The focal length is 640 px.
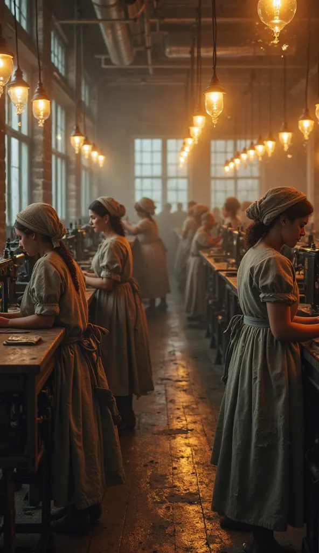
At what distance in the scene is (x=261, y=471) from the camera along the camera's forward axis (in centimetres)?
265

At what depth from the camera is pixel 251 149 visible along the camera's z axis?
10.9m

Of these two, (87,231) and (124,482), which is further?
(87,231)

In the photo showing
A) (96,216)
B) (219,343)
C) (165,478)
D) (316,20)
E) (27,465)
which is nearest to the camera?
(27,465)

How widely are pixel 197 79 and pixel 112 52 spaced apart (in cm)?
268

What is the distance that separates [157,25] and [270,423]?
832 centimetres

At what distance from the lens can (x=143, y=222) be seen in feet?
29.2

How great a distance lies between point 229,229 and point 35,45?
10.7ft

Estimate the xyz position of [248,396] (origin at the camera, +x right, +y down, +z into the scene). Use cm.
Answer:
(38, 51, 270)

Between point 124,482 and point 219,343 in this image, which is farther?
point 219,343

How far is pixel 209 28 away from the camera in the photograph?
418 inches

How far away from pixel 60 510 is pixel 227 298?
11.2 ft

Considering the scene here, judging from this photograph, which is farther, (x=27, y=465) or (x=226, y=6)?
(x=226, y=6)

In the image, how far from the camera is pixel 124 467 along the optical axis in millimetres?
3912

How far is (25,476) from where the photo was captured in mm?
2775

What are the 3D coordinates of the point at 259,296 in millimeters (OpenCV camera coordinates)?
(422, 85, 2689)

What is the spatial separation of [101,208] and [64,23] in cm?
610

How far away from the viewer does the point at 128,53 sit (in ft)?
32.8

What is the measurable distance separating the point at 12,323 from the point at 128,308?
5.60 feet

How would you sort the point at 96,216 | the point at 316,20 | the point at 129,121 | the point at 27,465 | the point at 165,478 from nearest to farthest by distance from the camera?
1. the point at 27,465
2. the point at 165,478
3. the point at 96,216
4. the point at 316,20
5. the point at 129,121

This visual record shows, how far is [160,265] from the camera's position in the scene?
9430 millimetres

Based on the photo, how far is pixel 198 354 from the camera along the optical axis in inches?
275

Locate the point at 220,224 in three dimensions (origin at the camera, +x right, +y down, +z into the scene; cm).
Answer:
(104, -89, 1096)
